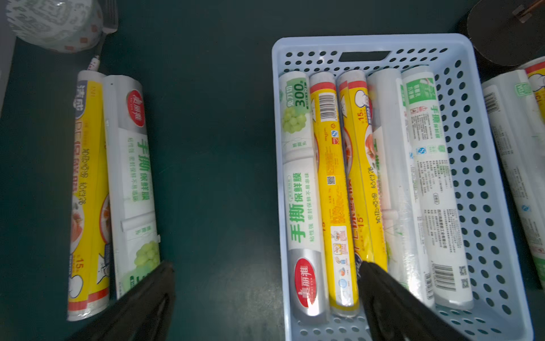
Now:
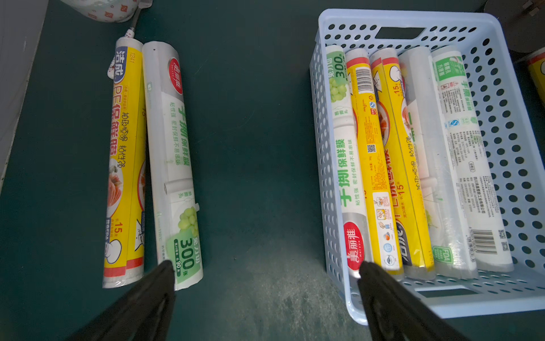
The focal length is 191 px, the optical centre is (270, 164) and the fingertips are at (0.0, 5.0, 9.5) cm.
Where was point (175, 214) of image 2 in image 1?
[131, 251]
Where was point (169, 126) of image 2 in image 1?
[127, 163]
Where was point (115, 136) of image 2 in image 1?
[76, 173]
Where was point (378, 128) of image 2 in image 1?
[339, 158]
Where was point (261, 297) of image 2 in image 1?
[221, 325]
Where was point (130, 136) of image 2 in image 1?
[91, 173]
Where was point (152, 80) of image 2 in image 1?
[110, 116]
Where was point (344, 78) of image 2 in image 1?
[304, 107]
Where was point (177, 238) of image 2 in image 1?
[133, 275]
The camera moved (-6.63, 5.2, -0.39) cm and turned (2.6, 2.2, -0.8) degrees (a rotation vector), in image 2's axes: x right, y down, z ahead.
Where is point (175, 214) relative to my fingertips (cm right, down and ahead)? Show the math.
Match in image 1: (131, 251)
Lens distortion: small
Corrected for the turn = (131, 251) rotated by (-2.6, -2.2, 0.8) degrees = (115, 262)
Parallax in x = 115 - 175 = -60 px
Pixels from centre = 115 - 270 = -155 px
Depth = (focal length * move right - pixels from centre * move ahead) / parallax = (191 * (-6.63) - (-155) * (-0.39)) / (-60) = (-1266.33 - 60.45) / (-60) = -1326.78 / (-60) = 22.1 cm
Right of the camera ~ -11.0 cm
Down from the camera ~ 5.4 cm
Offset = (right, down, depth) - fingertips = (-11.0, 5.4, 22.1) - (0.0, 5.0, 9.5) = (-11.0, 0.4, 12.6) cm
Between the fingers? no
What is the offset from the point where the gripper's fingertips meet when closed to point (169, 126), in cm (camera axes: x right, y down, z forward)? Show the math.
Match in image 1: (127, 163)
Lens distortion: small
Corrected for the turn = (127, 163) rotated by (-2.6, -2.2, 0.8) degrees = (115, 170)
Parallax in x = 115 - 169 = -54 px
Pixels from centre = 115 - 270 = -155 px
Depth = (focal length * move right - pixels from centre * move ahead) / parallax = (191 * (-6.63) - (-155) * (-0.39)) / (-54) = (-1266.33 - 60.45) / (-54) = -1326.78 / (-54) = 24.6 cm
Right of the camera ~ -12.9 cm
Down from the camera ~ -4.6 cm
Offset = (right, down, depth) - fingertips = (-12.9, -4.6, 24.6) - (0.0, 5.0, 9.5) = (-12.9, -9.6, 15.1) cm
Between the fingers? no
